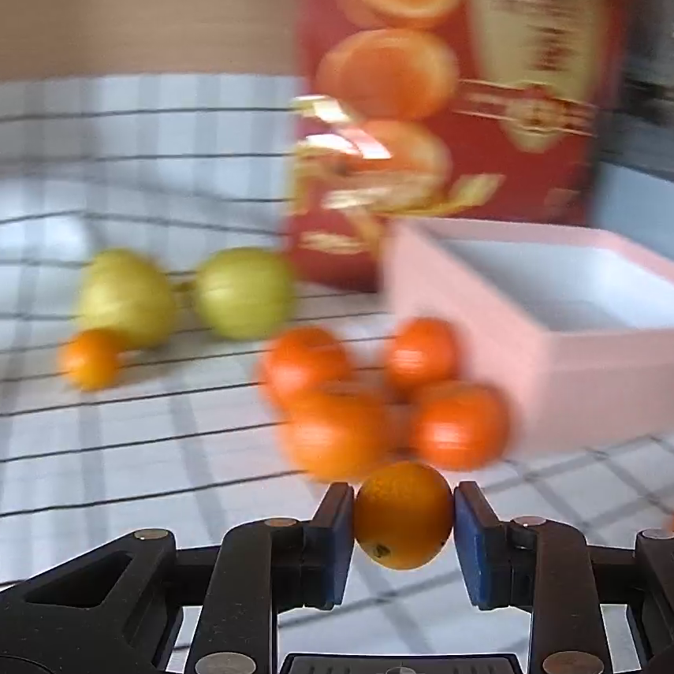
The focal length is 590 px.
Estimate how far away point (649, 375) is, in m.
0.285
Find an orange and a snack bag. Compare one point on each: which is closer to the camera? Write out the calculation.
Orange: at (403, 510), depth: about 13.5 cm
Snack bag: at (464, 23), depth: about 38.1 cm
Comparison: 13.5 < 38.1
Closer to the camera: orange
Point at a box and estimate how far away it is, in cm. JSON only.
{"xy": [604, 343], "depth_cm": 26.5}
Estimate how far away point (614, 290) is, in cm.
47.5
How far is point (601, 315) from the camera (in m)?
0.473
